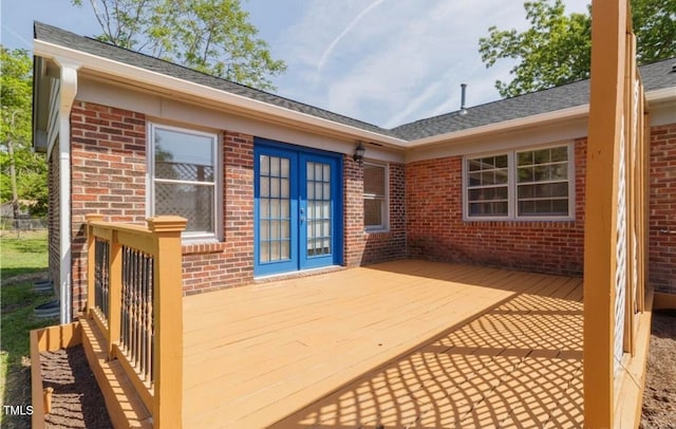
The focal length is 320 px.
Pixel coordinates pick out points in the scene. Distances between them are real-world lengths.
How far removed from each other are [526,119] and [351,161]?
308 centimetres

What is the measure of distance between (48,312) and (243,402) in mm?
3797

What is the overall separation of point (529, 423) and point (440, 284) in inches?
124

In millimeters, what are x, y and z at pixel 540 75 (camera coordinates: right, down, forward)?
(10273, -7054, 16156)

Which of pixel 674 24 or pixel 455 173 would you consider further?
pixel 674 24

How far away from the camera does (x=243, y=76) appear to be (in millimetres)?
17609

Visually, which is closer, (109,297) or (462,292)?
(109,297)

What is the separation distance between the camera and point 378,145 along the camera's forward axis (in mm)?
6727

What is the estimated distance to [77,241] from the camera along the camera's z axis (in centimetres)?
335

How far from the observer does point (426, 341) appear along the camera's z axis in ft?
8.74

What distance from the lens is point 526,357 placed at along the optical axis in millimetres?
2383

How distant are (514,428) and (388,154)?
5.99 meters

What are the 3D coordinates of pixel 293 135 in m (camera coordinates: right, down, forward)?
(-0.75, -1.31, 5.30)

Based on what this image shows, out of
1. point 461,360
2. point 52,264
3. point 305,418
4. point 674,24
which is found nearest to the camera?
point 305,418

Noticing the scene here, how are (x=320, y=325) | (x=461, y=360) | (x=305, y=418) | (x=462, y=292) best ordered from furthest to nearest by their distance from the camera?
(x=462, y=292) → (x=320, y=325) → (x=461, y=360) → (x=305, y=418)

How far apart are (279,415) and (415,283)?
11.3 ft

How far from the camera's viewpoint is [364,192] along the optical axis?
682 centimetres

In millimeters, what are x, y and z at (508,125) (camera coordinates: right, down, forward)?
(2947, -1542, 5496)

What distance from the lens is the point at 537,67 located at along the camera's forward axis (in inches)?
632

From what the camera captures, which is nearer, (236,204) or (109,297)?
(109,297)

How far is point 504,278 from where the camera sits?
5.20m

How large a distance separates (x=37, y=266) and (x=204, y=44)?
13.5m

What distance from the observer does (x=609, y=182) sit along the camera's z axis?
1310mm
